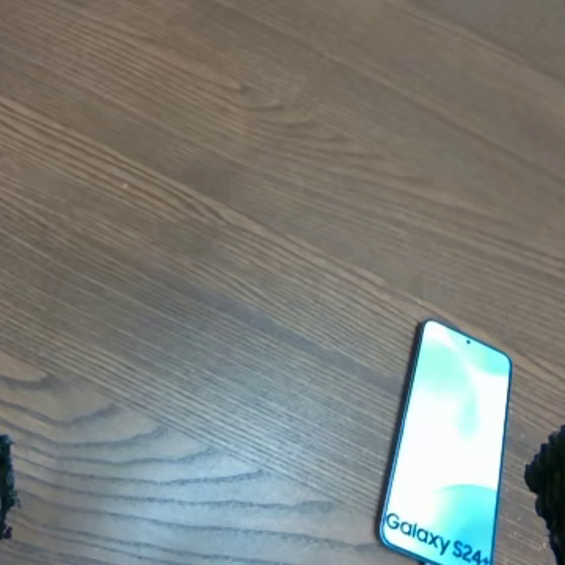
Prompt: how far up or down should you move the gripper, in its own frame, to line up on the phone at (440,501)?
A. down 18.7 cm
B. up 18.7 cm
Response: A

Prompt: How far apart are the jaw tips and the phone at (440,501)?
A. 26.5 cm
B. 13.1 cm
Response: A

